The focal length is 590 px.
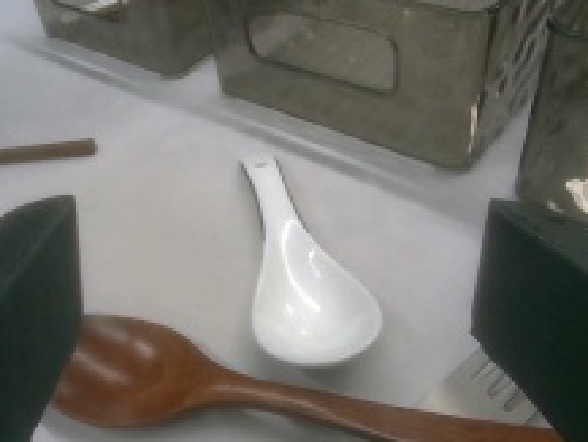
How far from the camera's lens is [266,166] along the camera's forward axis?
266 mm

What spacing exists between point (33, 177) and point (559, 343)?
27.3 cm

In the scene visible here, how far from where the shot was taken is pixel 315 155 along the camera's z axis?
11.34 inches

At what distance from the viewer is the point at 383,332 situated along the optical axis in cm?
21.4

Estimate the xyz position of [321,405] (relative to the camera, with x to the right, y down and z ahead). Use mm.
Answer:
(7, 53, 176)

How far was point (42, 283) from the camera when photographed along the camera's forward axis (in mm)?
77

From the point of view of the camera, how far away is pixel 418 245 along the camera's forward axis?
0.24 m

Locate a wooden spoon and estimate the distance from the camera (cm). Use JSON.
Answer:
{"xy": [193, 383], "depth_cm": 18.8}

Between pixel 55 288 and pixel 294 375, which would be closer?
pixel 55 288

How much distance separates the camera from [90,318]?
8.02 inches

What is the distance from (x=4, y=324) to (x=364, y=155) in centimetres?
23.3

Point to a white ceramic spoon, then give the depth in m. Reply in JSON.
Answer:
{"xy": [307, 286], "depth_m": 0.214}

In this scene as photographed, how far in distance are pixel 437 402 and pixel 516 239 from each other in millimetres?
103

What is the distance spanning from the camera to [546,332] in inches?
3.62

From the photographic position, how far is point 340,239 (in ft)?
0.81

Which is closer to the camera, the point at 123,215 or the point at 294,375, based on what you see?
the point at 294,375

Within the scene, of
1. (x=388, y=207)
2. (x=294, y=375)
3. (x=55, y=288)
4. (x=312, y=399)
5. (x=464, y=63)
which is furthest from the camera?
(x=388, y=207)

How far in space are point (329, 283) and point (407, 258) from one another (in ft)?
0.13

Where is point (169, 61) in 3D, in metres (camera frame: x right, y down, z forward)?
(-0.076, -0.097, 0.347)
